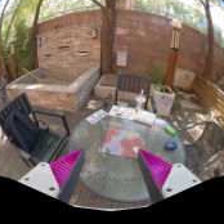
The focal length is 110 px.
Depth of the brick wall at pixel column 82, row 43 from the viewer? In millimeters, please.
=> 2924 mm
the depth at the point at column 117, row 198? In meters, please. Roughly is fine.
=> 0.39 m
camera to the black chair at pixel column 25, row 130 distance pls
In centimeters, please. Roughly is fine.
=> 83 cm
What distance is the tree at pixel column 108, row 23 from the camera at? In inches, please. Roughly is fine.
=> 95 in
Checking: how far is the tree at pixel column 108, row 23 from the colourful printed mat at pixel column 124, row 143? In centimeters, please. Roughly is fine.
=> 316 cm
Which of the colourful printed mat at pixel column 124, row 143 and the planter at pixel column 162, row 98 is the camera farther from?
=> the planter
